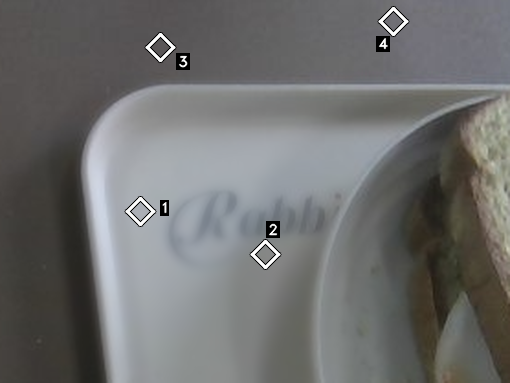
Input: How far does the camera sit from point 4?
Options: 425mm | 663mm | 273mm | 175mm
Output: 425mm
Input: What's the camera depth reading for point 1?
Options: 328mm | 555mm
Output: 328mm
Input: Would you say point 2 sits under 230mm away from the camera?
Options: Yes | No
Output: No
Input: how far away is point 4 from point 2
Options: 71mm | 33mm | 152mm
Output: 152mm
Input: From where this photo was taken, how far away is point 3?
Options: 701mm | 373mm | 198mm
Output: 373mm
